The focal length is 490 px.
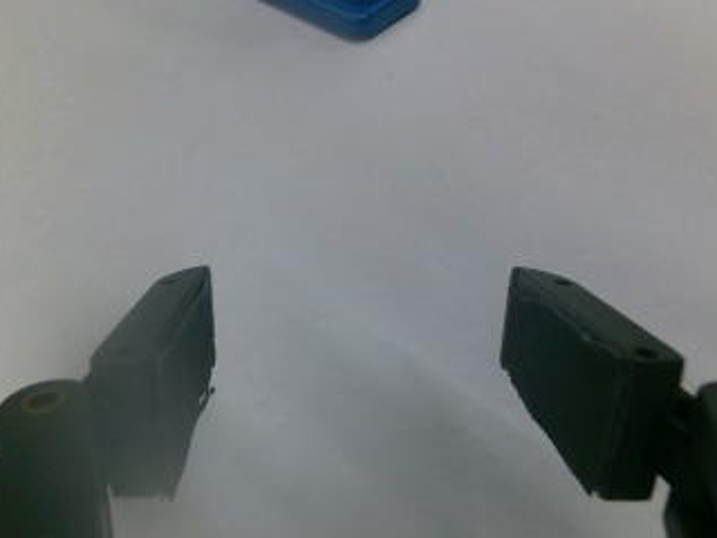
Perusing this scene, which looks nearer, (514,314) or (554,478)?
(514,314)

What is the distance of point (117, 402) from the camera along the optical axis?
62 millimetres

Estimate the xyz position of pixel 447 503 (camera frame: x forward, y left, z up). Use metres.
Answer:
(0.120, -0.021, -0.057)

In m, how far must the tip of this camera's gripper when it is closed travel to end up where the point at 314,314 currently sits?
0.035

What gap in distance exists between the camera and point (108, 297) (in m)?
0.145

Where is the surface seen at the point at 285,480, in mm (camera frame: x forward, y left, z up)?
(120, 18, -53)

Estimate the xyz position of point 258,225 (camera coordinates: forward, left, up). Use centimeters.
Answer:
(16.2, 3.4, 1.5)

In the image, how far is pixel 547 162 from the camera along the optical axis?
0.596ft

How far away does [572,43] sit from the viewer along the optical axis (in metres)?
0.220

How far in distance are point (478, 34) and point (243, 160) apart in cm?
12.3

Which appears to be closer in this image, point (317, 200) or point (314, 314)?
point (314, 314)

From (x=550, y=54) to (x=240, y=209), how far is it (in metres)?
0.150

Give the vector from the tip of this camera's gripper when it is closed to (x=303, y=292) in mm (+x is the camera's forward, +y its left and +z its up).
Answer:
(36, 16, 1)

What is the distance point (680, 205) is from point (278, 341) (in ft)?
0.465

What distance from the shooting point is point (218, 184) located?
17.0 cm

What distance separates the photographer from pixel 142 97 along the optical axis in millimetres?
194

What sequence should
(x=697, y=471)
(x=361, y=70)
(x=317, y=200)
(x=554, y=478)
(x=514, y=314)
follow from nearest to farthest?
(x=697, y=471) < (x=514, y=314) < (x=554, y=478) < (x=317, y=200) < (x=361, y=70)

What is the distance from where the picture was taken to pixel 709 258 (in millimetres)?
162

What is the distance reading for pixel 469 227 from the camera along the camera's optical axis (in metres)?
0.165

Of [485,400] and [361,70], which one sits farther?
[361,70]

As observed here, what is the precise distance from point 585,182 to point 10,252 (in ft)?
0.651

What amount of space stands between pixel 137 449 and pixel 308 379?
2.85 inches

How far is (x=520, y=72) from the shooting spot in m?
0.208

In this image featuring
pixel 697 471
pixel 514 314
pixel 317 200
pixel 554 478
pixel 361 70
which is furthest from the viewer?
pixel 361 70

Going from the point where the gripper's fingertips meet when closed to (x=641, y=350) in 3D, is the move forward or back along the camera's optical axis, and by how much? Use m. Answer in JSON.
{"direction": "back", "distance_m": 0.039}

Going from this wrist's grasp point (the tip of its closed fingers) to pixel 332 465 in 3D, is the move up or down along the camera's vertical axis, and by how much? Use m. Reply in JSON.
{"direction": "down", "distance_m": 0.041}

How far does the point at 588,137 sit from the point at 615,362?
140mm
